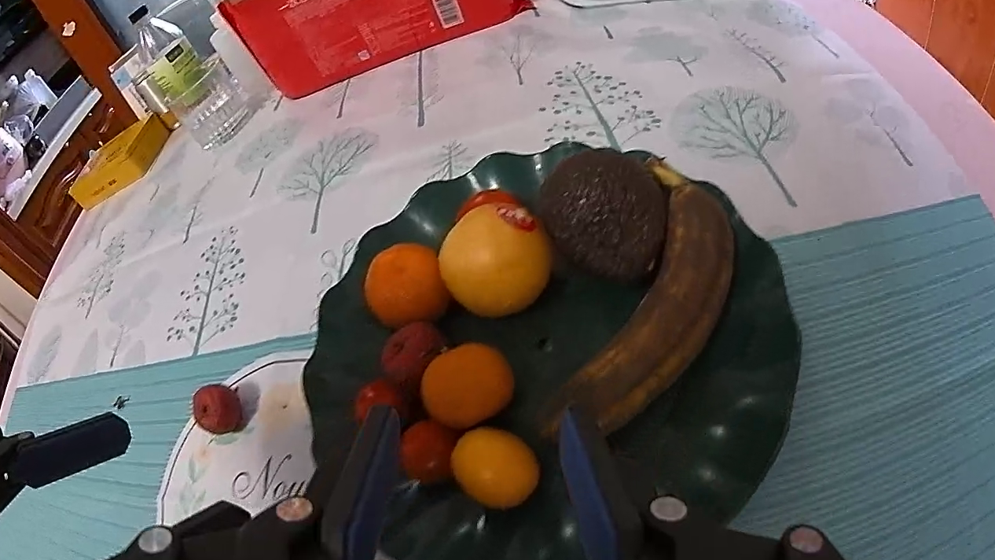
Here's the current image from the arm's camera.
### Determine which object is narrower in real life: the avocado or the small orange at (x=493, y=467).
a) the small orange
b) the avocado
a

### Which way does the dark green wavy plate at (x=751, y=420) need to move, left or right, to be horizontally centred in the photo?
a) left
b) right
a

### Locate the brown banana first; is the small orange at (x=493, y=467) on its left or right side in the image?
a) left
b) right
a

### quick one: in the image, would the avocado go down or up to get to the brown banana?
a) down
b) up
a

### To bring the avocado to the dark green wavy plate at (x=751, y=420), should the robot move it toward the left or the right side of the image?
a) right
b) left
a

### The small orange at (x=493, y=467) stays where it is. Does the sticker need to move up or down in the image to get there?
a) down
b) up
a

